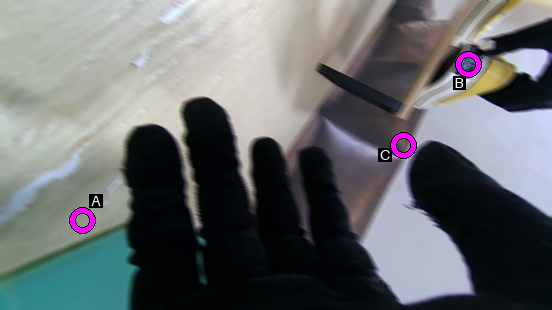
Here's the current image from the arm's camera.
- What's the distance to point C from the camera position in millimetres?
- 499 mm
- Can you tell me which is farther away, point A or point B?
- point B
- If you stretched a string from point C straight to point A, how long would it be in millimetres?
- 523 mm
